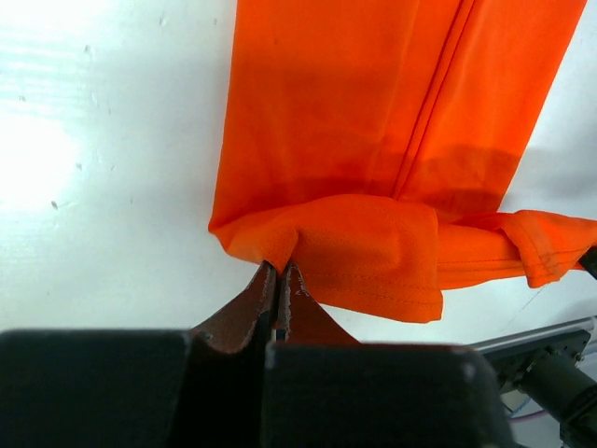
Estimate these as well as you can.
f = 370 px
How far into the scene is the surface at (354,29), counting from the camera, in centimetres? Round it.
The distance between the lens and the surface at (354,29) is 20cm.
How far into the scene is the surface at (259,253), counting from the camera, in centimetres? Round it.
The distance between the lens and the surface at (259,253) is 15cm.
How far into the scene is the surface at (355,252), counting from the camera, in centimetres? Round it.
The distance between the lens and the surface at (355,252) is 17cm.
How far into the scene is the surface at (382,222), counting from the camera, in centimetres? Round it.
The distance between the lens and the surface at (382,222) is 17cm.
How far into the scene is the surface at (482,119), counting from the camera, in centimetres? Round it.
The distance between the lens and the surface at (482,119) is 26cm.
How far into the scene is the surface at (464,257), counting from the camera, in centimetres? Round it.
The distance between the lens and the surface at (464,257) is 22cm.
